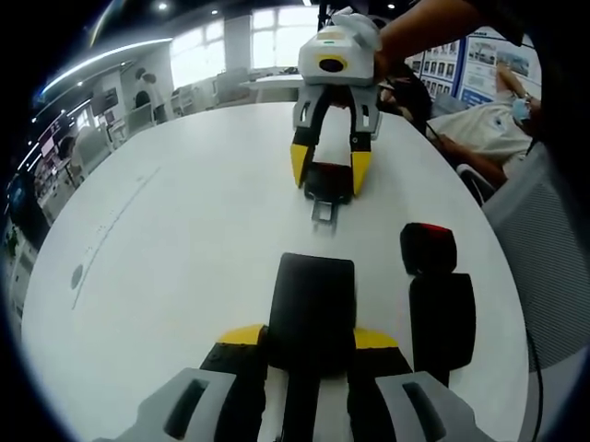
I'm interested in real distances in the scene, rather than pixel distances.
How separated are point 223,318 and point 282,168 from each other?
0.203 metres

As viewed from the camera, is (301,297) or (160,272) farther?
(160,272)

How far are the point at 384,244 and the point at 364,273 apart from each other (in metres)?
0.041

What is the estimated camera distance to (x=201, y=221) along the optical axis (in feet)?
0.624

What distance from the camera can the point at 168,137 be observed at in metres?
0.415

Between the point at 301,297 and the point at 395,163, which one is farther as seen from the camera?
the point at 395,163

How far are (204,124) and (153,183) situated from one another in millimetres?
313

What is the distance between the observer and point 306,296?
4.16 inches

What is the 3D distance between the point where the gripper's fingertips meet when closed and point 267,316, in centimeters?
3.4

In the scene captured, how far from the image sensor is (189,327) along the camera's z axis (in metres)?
0.120

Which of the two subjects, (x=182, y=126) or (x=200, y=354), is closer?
(x=200, y=354)

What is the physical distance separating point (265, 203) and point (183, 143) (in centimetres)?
34.2

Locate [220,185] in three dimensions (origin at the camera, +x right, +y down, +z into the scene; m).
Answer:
(-0.110, -0.069, 0.233)

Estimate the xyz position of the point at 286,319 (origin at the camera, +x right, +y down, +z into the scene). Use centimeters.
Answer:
(-1.0, 4.4, 9.8)

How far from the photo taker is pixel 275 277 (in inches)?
5.97

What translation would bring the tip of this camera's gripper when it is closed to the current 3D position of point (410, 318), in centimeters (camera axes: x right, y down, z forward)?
(7.8, 0.3, 0.9)

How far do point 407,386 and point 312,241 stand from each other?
0.140 m

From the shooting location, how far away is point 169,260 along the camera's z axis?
0.157 metres

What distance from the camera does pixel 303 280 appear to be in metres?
0.112

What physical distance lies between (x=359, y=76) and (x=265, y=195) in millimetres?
172

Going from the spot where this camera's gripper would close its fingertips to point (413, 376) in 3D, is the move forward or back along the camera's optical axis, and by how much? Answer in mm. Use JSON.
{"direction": "back", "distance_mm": 63}

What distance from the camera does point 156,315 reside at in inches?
4.77

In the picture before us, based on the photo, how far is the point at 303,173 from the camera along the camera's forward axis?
0.215 metres

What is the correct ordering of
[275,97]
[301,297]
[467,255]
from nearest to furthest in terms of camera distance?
[301,297]
[467,255]
[275,97]

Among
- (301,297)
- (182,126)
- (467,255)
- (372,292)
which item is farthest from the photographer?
(182,126)

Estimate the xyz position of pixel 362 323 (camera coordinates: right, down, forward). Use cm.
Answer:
(4.2, 6.2, 12.7)

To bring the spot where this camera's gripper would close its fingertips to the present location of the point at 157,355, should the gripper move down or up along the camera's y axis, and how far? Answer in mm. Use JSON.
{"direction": "down", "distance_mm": 34}
